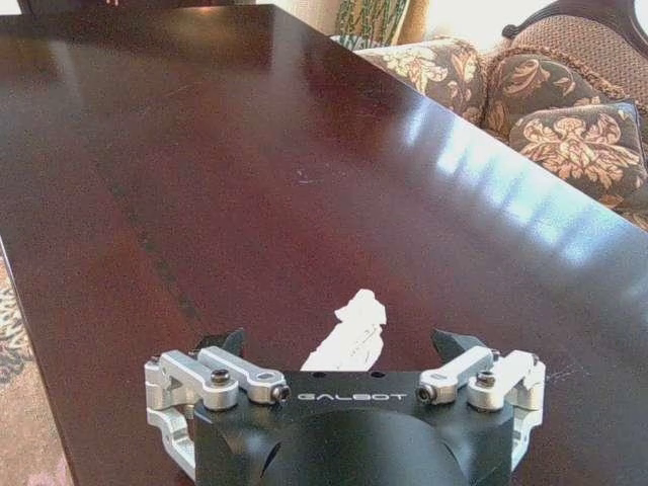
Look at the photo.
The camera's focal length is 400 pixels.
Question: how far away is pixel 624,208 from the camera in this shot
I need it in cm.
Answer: I'd estimate 100.5 centimetres.

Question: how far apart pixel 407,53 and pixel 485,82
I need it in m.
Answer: Roughly 0.312 metres.

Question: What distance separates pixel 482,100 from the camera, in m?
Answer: Maybe 1.336 metres.

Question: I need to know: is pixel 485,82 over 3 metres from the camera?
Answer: No

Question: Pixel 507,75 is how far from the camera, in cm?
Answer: Somewhere near 127.7 centimetres.

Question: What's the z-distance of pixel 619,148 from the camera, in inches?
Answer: It's about 40.6 inches away.

